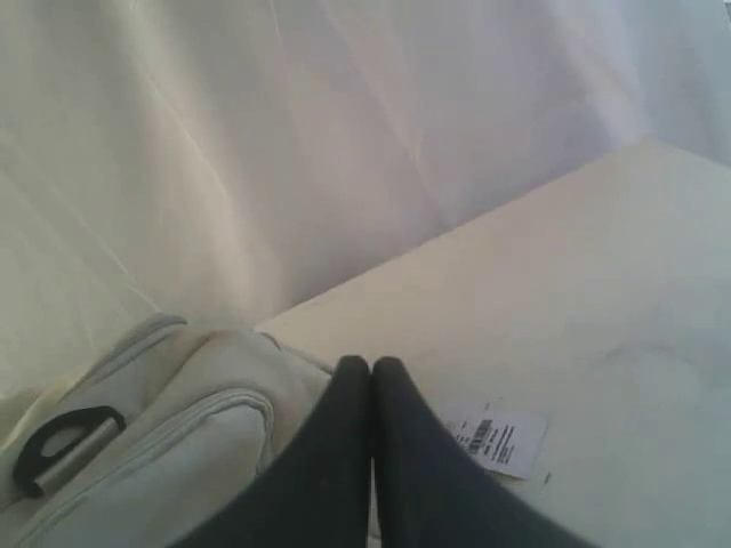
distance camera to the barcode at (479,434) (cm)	40.5
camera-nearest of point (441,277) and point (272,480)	point (272,480)
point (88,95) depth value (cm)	75.1
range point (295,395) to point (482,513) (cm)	26.9
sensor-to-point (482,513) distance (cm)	6.5
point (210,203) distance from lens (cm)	81.0
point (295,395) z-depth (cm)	32.3
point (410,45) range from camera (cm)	71.6
